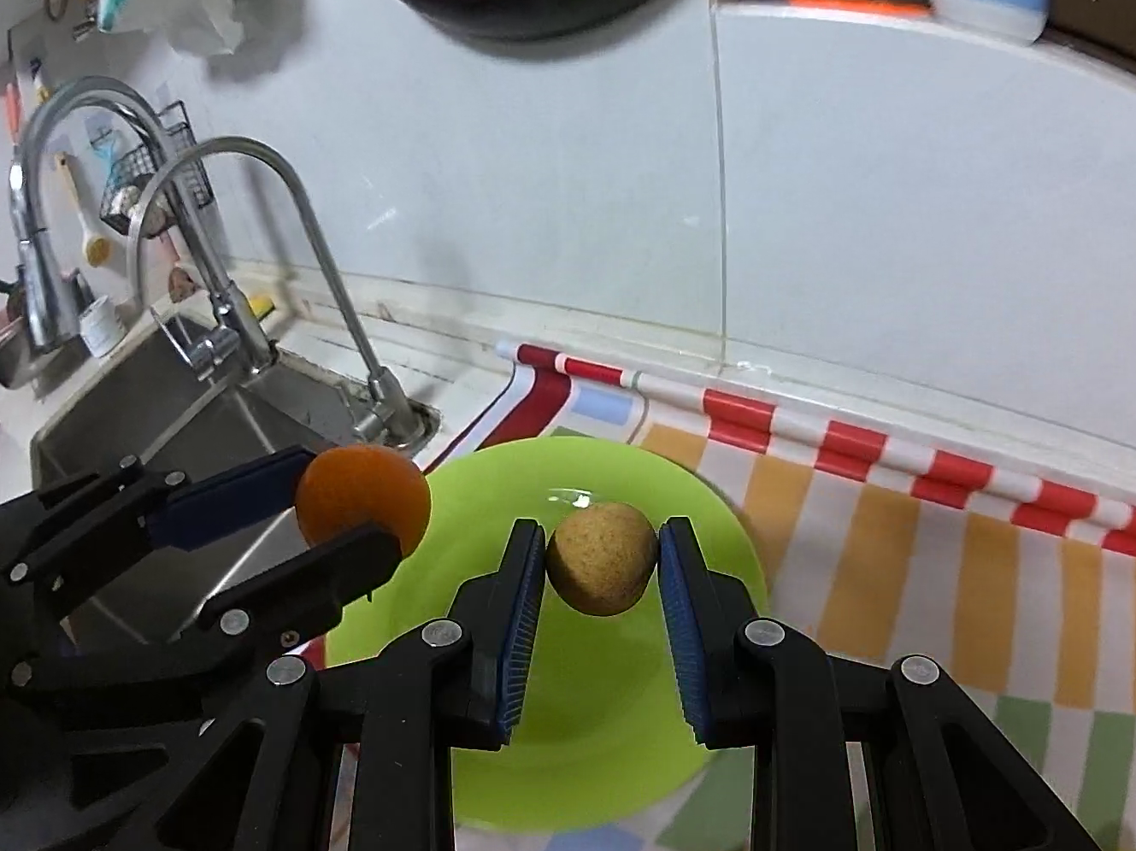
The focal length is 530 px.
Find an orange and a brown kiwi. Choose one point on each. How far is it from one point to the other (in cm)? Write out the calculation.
Orange: pixel (363, 495), depth ≈ 13.2 cm
Brown kiwi: pixel (603, 559), depth ≈ 11.2 cm
Difference across the image ≈ 6.6 cm
Depth difference = 13.2 − 11.2 = 2.0 cm
Total distance = √(difference across the image² + depth difference²) = √(6.6² + 2.0²) = 6.9 cm
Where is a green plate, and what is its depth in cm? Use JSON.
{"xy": [594, 736], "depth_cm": 19.4}
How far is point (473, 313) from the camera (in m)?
0.400
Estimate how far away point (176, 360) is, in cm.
58.8
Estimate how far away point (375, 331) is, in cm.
46.7
